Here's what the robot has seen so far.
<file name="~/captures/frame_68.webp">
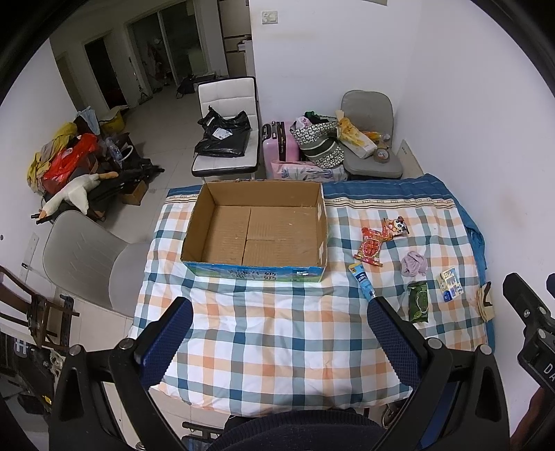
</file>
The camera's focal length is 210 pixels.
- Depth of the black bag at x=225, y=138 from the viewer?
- 1.263 m
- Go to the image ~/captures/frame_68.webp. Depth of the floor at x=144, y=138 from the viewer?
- 2.324 m
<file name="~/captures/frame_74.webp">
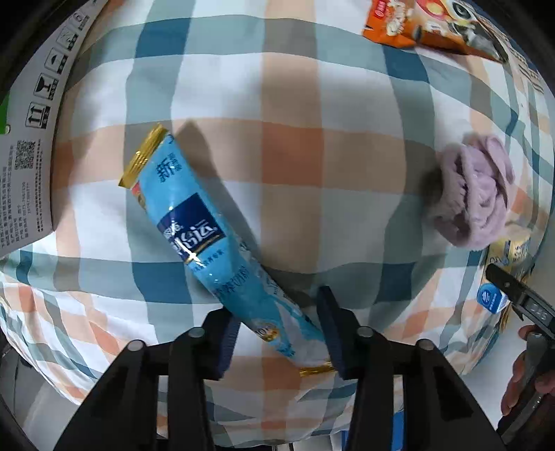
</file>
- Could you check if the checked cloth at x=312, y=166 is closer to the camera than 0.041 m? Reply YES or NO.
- NO
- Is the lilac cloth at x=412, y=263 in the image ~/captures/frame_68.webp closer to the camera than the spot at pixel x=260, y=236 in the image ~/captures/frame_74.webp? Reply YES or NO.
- NO
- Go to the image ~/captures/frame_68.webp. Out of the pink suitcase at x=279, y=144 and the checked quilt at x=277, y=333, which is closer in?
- the checked quilt
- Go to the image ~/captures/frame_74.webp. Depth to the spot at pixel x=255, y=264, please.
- 0.095 m
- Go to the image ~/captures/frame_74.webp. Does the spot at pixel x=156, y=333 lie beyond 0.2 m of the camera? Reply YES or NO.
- NO
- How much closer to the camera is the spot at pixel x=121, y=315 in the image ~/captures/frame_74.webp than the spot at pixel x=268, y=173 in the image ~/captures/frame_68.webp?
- 1.303 m
